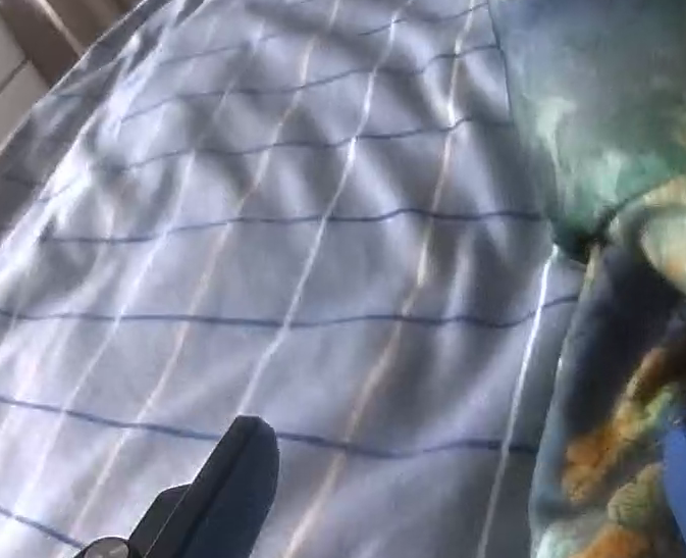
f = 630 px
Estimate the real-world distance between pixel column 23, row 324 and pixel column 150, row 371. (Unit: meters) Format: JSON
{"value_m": 0.127}

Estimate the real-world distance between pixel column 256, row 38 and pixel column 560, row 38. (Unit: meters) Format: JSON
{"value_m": 0.290}

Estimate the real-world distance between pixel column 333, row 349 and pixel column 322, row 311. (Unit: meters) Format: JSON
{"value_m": 0.022}

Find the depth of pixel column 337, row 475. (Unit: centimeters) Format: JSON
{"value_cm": 16.9}

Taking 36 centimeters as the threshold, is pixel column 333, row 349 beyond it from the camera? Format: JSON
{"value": false}

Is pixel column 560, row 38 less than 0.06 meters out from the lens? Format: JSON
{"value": false}

